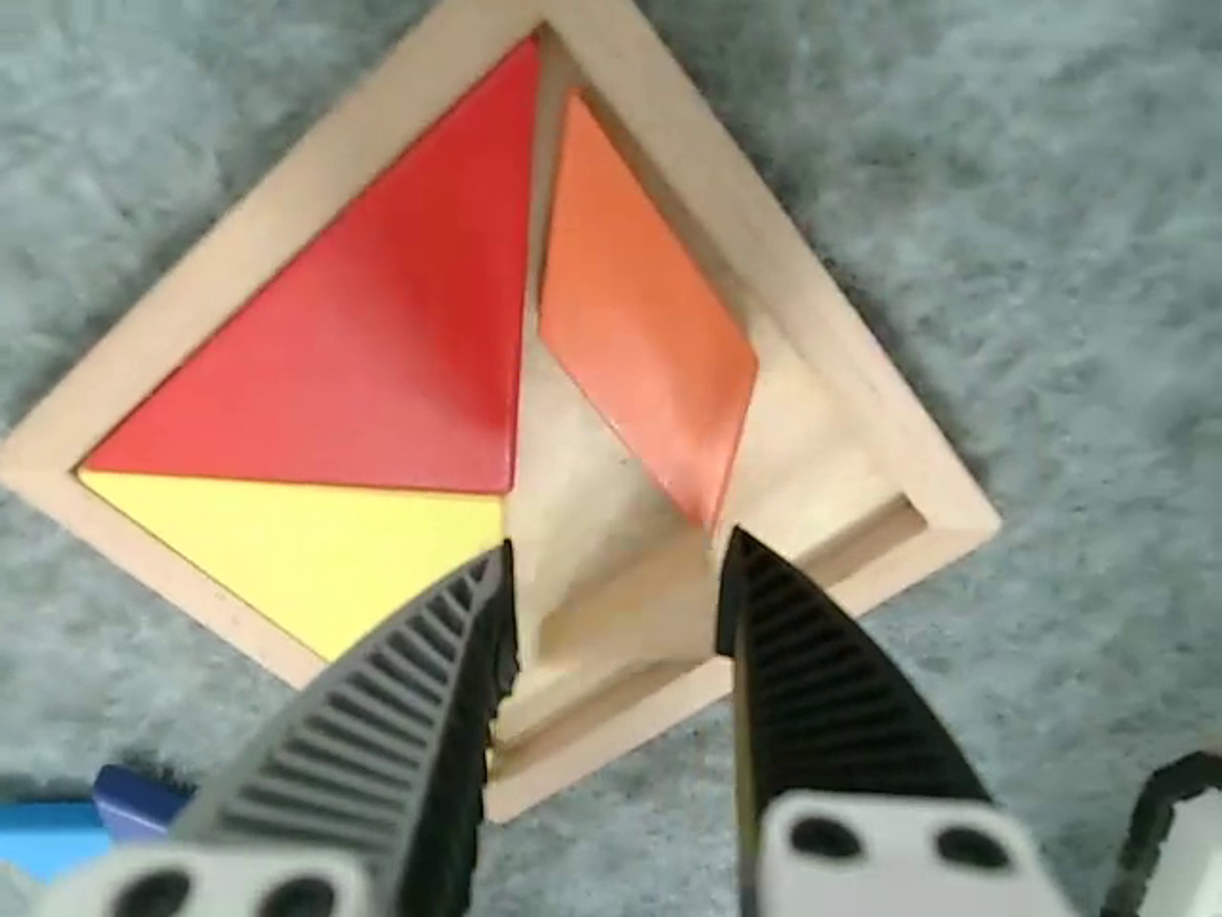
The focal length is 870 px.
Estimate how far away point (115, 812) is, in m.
0.188
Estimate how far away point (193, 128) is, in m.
0.112
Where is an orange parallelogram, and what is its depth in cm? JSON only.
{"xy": [640, 325], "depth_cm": 12.2}
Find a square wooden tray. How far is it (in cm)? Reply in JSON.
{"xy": [841, 392], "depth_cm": 13.0}
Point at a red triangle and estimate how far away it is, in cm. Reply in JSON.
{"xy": [365, 365], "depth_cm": 12.4}
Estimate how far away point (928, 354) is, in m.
0.128
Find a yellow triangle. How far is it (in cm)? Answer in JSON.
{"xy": [308, 545], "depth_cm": 14.5}
